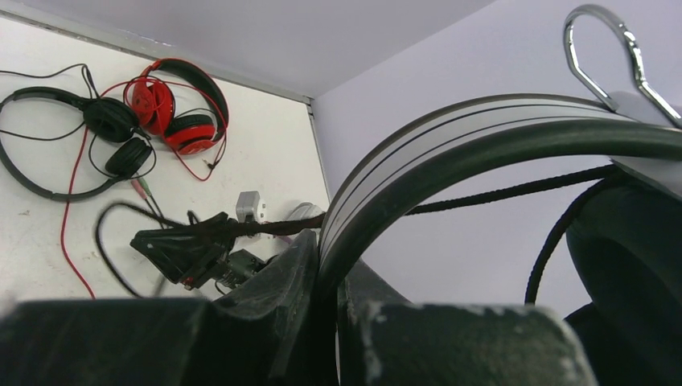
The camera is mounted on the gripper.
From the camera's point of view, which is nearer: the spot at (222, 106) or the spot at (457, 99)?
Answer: spot at (222, 106)
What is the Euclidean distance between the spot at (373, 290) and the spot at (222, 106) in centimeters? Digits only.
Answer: 70.4
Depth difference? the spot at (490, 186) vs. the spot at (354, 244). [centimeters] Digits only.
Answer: 71.0
